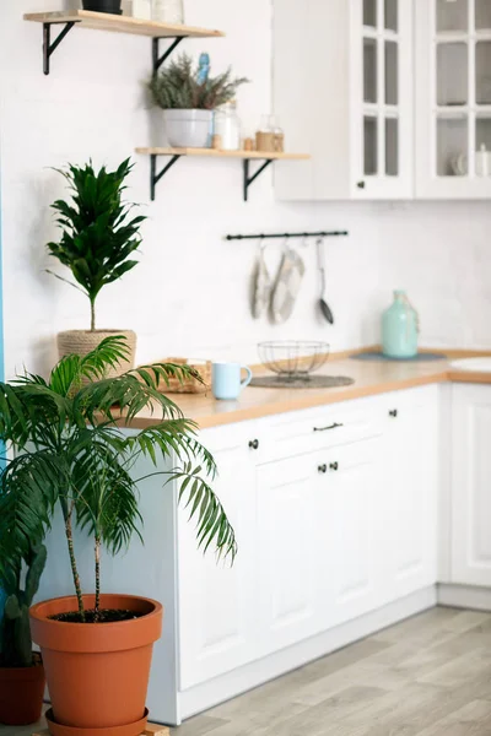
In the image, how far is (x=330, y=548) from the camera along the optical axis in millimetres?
5377

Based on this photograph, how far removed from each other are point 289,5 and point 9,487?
268 centimetres

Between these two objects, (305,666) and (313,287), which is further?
(313,287)

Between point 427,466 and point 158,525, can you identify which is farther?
point 427,466

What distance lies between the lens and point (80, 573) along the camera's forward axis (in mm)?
4793

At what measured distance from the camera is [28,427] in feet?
14.0

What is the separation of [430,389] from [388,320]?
0.75 metres

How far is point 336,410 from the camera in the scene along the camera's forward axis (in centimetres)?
537

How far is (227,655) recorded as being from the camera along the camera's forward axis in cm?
485

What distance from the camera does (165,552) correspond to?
457 cm

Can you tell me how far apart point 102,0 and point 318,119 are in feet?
4.84

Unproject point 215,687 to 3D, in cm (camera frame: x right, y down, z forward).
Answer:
(-9, 90, 486)

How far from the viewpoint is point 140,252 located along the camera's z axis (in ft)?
17.8

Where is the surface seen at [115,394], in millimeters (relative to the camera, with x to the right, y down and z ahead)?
(-311, 63, 4134)

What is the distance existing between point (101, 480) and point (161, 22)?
62.9 inches

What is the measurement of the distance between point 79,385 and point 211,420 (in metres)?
0.37

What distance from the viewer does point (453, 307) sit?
22.5 feet

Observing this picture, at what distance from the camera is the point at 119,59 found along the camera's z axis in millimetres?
5280

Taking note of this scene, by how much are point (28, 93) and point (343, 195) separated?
1.58 m

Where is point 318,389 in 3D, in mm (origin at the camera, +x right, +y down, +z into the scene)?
(229, 67, 5382)

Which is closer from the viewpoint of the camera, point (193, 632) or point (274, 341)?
point (193, 632)

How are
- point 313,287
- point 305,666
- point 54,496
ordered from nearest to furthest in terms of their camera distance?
point 54,496, point 305,666, point 313,287

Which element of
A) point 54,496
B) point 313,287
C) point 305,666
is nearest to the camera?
point 54,496
